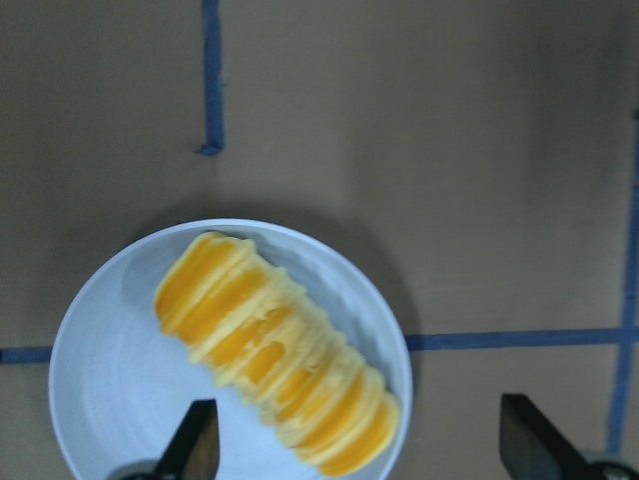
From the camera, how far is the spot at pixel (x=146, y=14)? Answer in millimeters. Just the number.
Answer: 247
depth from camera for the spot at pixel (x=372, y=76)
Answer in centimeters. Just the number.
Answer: 25.4
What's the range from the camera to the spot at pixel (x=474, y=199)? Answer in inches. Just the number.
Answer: 10.5
